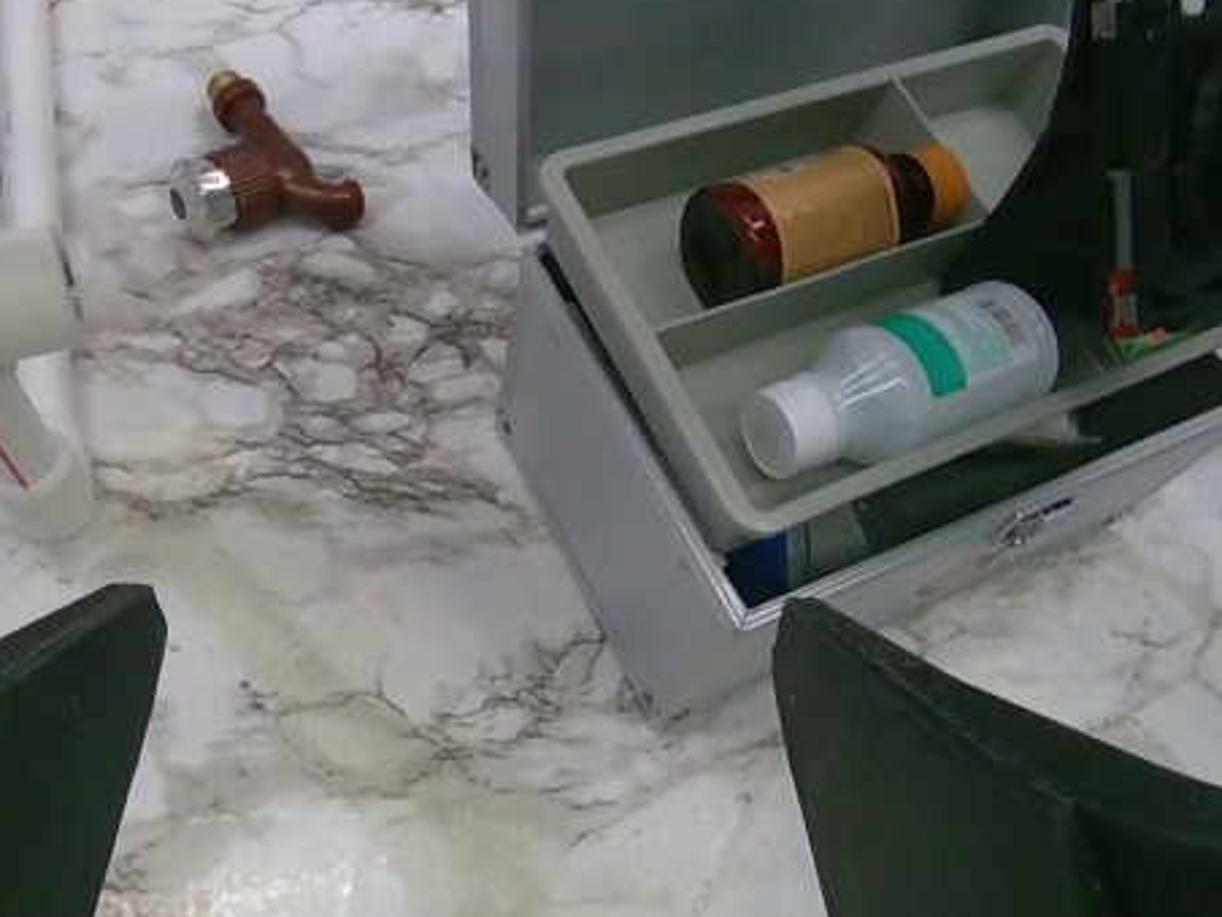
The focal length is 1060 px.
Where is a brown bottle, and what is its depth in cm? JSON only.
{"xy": [774, 228], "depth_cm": 33.9}
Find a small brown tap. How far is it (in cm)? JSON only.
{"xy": [252, 182], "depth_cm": 49.9}
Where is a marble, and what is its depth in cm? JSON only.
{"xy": [425, 885], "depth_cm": 38.9}
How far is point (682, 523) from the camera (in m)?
0.333
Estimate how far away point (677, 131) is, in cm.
36.1
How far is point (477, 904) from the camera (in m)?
0.388
